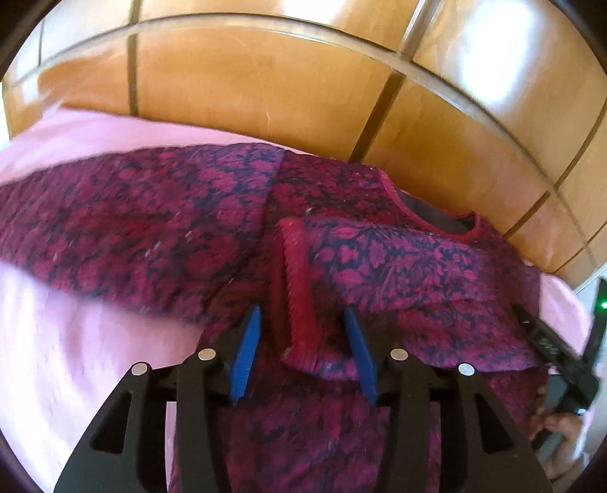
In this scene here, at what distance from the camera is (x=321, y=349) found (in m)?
0.101

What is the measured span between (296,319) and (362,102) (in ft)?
0.896

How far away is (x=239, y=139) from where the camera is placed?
0.254 metres

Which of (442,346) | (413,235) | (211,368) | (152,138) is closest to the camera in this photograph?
(211,368)

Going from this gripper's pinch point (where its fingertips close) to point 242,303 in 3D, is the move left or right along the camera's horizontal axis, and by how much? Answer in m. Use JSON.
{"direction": "left", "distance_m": 0.034}

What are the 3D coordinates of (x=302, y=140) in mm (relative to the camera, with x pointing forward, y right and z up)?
(303, -5, 155)

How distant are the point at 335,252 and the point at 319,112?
22.8 cm

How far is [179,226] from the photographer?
0.466 ft

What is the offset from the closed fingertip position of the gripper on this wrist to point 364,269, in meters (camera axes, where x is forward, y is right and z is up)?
(0.001, 0.034, 0.025)

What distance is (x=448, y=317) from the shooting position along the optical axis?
0.430 feet

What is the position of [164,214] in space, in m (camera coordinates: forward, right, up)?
(0.145, -0.102, 0.026)

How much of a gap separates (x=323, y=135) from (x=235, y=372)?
0.305 metres

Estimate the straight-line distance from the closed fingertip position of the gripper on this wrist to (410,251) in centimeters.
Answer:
8.1

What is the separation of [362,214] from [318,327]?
0.121m

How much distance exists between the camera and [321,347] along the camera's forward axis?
0.102 m

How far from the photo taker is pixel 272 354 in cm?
11.1

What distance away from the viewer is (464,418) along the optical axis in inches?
1.63

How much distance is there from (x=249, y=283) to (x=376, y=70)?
0.901 ft

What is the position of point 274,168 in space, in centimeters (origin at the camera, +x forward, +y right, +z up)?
(20.0, -2.8, 7.5)

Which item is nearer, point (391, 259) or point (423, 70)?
point (391, 259)

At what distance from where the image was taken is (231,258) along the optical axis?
14.0 centimetres

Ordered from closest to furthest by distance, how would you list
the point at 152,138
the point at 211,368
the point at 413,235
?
the point at 211,368 < the point at 413,235 < the point at 152,138

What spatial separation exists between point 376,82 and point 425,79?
67 mm

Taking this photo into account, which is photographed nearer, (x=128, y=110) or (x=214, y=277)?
(x=214, y=277)

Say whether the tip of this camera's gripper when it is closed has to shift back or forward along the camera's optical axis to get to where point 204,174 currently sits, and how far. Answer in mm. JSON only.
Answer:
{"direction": "forward", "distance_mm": 47}

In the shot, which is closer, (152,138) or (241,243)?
(241,243)

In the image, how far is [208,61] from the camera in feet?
0.678
